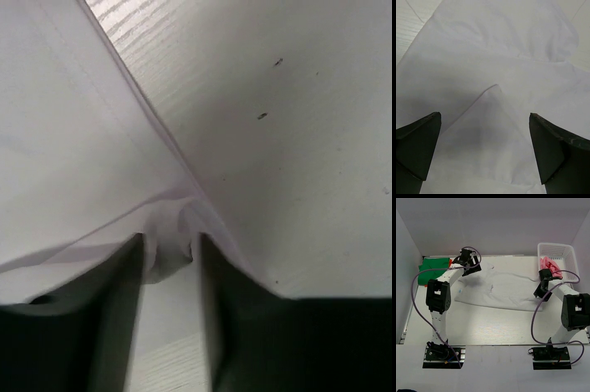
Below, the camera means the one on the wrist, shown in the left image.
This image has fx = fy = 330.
The white cloth seen at (44, 125) — left of the gripper or not? Answer yes or no.
=> yes
What's the approach distance from the fingertips to the white cloth seen at (44, 125) in mm?
=> 37 millimetres
